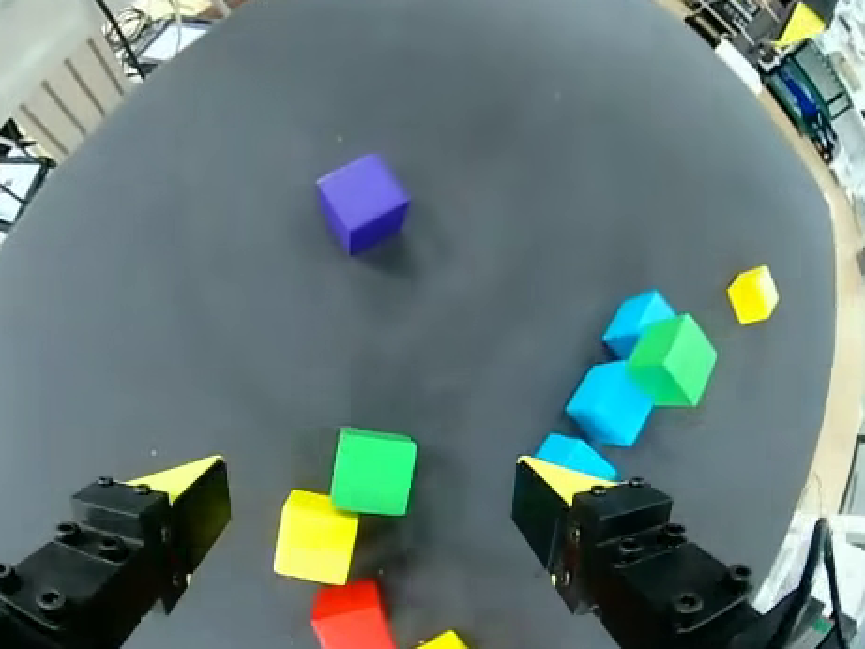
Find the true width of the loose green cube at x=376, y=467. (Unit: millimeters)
30 mm
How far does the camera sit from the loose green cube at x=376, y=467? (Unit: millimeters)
140 mm
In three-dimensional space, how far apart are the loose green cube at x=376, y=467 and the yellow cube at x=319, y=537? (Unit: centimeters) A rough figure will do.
4 cm
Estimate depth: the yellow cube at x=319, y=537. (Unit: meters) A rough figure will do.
0.13 m
